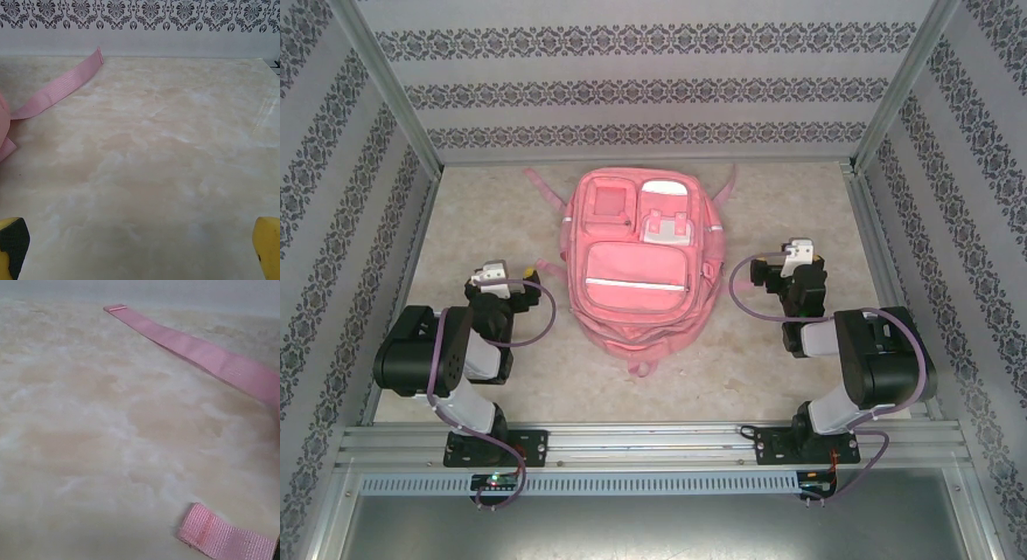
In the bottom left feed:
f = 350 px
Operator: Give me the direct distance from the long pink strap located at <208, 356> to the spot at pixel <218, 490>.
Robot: 6.4 inches.
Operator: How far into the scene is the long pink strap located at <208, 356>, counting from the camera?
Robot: 13.5 inches.
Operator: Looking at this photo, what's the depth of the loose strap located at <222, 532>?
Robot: 7.7 inches.
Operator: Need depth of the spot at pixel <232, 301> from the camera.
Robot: 19.0 inches.
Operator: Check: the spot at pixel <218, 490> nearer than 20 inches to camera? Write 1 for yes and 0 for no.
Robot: 1
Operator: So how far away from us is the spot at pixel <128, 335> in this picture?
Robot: 15.0 inches.
